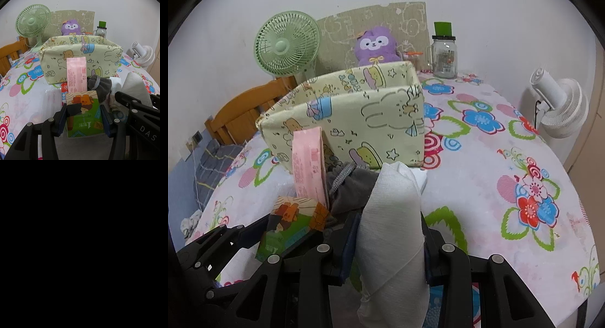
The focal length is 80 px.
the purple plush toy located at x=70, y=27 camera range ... 43 cm
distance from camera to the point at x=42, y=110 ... 14 cm
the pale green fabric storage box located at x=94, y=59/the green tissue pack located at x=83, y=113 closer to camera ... the green tissue pack
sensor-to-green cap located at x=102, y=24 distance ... 41 cm
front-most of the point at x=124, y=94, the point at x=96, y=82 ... the point at x=124, y=94
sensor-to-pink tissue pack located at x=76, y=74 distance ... 15 cm
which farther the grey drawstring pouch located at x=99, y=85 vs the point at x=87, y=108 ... the grey drawstring pouch located at x=99, y=85
